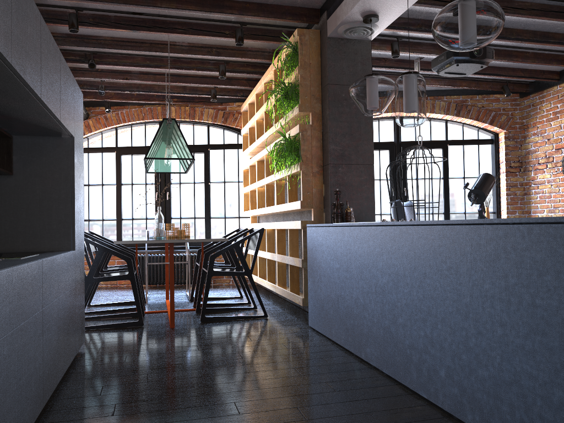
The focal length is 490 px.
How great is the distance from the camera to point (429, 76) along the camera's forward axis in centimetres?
629

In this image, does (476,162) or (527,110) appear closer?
(527,110)

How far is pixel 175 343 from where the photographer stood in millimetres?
3517

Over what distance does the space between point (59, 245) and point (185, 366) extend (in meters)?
1.10

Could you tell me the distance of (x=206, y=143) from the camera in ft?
145

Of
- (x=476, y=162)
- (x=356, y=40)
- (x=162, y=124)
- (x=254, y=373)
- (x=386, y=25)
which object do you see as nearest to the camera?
(x=254, y=373)

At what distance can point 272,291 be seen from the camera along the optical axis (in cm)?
610

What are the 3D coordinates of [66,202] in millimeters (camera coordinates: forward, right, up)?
(3083, -1357, 74)

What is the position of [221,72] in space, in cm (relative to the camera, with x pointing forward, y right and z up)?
(551, -68, 160)

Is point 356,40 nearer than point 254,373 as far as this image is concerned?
No

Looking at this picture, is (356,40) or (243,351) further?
(356,40)

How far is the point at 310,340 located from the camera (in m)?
3.54

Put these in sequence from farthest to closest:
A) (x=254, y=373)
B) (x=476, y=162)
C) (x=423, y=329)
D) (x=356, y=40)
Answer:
1. (x=476, y=162)
2. (x=356, y=40)
3. (x=254, y=373)
4. (x=423, y=329)

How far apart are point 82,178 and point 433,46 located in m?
3.77

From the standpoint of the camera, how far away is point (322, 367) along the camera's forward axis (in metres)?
2.86

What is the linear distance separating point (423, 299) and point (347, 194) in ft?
6.28

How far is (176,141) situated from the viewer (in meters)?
4.52

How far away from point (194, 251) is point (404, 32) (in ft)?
13.3

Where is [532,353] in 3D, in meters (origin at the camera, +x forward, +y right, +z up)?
(1.63, 0.83, -0.46)

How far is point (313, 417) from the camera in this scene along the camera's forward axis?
2.11m

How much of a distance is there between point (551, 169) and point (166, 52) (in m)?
5.02

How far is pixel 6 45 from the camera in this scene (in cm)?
168

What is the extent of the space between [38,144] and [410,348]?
2.50 metres
